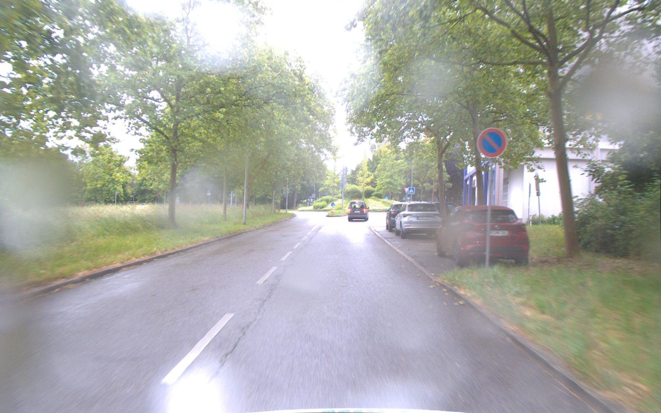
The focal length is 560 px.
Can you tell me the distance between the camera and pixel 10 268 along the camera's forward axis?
1020cm

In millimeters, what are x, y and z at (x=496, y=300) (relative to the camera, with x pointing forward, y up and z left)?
(7734, -1289, -2233)

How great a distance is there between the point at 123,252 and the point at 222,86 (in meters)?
10.5

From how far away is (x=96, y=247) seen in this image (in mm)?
15010

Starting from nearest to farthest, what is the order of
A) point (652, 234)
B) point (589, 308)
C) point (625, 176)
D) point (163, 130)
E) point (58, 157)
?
point (589, 308)
point (652, 234)
point (58, 157)
point (625, 176)
point (163, 130)

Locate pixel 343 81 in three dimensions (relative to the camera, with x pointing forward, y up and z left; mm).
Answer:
(27617, 5754, -375)

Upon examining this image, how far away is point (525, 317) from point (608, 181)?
52.8ft

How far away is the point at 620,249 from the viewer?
16.8 metres

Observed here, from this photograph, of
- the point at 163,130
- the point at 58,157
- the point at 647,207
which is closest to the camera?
the point at 647,207

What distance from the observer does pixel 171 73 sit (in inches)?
874

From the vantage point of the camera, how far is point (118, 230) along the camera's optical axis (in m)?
20.8

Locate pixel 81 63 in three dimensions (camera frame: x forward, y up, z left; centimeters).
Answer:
(1460, 350, 668)

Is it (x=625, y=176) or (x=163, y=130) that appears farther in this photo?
(x=163, y=130)

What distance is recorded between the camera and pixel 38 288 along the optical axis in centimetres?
931

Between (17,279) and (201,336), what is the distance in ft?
16.0

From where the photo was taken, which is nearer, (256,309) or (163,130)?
(256,309)

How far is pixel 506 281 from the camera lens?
9.31 metres

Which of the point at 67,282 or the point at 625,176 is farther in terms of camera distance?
the point at 625,176

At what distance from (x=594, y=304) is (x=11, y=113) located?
344 inches

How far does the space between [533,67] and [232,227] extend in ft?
59.8

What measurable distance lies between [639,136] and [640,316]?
462 inches

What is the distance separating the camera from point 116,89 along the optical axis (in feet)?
69.1

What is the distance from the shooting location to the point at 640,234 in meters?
16.0
